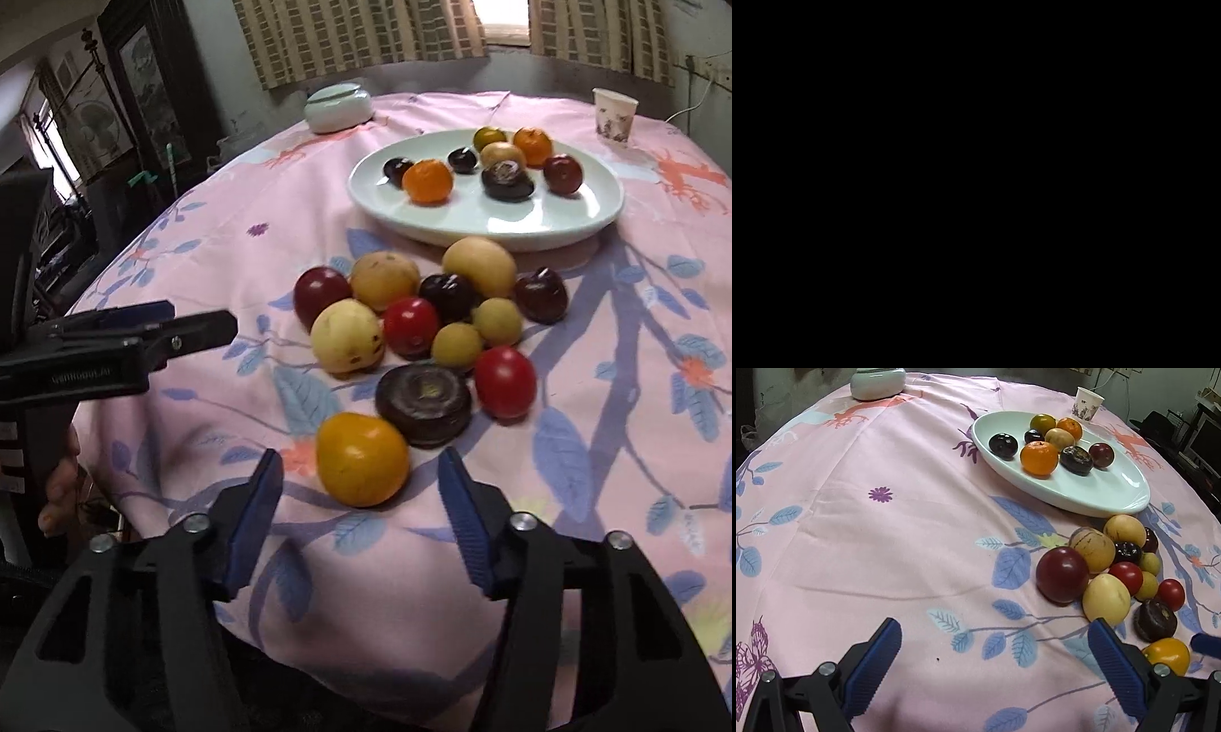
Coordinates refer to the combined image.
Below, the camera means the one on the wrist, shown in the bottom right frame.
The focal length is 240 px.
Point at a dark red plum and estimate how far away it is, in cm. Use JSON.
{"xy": [1062, 575], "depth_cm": 15.7}
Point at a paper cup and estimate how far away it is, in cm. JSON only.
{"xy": [1088, 404], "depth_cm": 46.4}
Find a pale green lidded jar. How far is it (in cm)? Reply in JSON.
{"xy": [878, 380], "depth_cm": 37.9}
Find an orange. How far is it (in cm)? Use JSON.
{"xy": [1038, 459], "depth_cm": 25.3}
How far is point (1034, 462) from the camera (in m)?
0.256
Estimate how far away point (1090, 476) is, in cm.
30.6
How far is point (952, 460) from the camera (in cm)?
27.5
